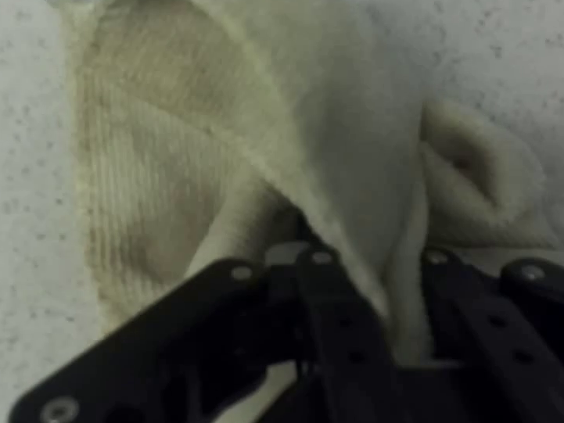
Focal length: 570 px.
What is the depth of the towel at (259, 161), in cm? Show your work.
Actual size ~ 12.2 cm
Edge pixels: (76, 182), (512, 134)
Size in the image = sqrt((512 - 76)**2 + (182 - 134)**2) = 439 px
Distance from the camera = focal length * actual size / size in the image = 570 * 12.2 / 439 = 15.8 cm
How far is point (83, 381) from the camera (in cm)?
9.0
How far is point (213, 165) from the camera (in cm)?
15.7
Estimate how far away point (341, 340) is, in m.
0.092
